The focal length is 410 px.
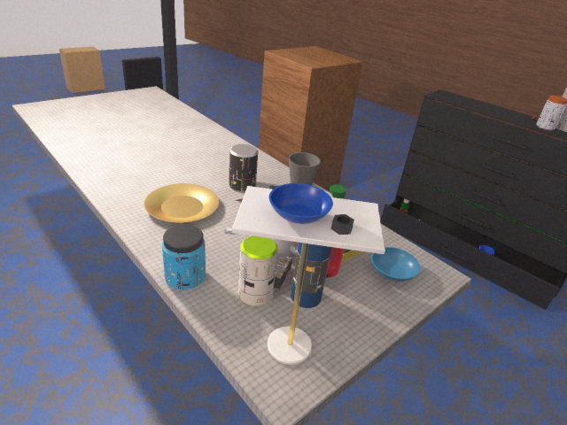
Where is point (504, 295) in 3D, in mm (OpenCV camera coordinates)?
(969, 364, 1805)

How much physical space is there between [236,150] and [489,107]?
1.334 meters

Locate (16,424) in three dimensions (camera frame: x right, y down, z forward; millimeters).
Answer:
(-753, 598, 1155)

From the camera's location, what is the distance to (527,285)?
1.754m

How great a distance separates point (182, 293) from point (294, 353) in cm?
24.5

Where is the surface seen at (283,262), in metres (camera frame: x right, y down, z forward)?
(0.001, 0.102, 0.834)

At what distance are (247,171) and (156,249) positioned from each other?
0.320 meters

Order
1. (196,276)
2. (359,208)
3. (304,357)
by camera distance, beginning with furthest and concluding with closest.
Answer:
(196,276) > (304,357) > (359,208)

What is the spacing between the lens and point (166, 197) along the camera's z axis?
1.034 metres

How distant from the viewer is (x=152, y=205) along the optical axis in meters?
0.987

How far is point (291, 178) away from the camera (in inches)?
44.74

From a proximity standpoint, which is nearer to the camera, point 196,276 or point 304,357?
point 304,357

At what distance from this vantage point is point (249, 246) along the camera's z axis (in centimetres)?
71.7

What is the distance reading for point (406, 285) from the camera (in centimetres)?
85.4

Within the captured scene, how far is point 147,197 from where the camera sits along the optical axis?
1.004m

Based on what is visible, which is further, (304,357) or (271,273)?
(271,273)

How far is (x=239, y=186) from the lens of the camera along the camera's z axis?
108.8 cm

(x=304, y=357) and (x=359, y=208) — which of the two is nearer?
(x=359, y=208)

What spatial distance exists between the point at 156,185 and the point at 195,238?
40.2 cm

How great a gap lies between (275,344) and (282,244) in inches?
9.36

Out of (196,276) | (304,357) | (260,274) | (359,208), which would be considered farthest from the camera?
(196,276)

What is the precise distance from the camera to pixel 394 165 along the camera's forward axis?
2.807 m

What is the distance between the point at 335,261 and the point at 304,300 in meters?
0.102
